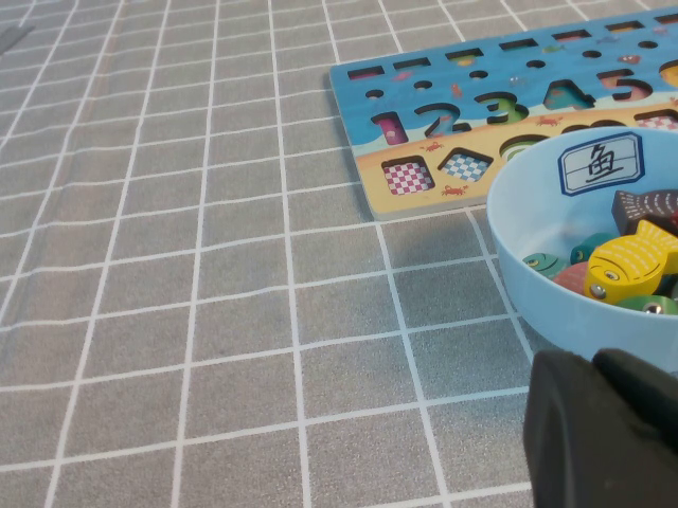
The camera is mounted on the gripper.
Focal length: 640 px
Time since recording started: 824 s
Is the light blue bowl seen at (509, 212) more than 80 centimeters from where the picture was taken? -> no
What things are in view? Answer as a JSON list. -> ["light blue bowl", "toy fish", "number puzzle board", "checked tablecloth", "black gripper"]
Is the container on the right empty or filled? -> It is filled with toy pieces.
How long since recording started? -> It has been 824 s since recording started.
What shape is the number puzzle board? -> Flat rectangle with rounded corners
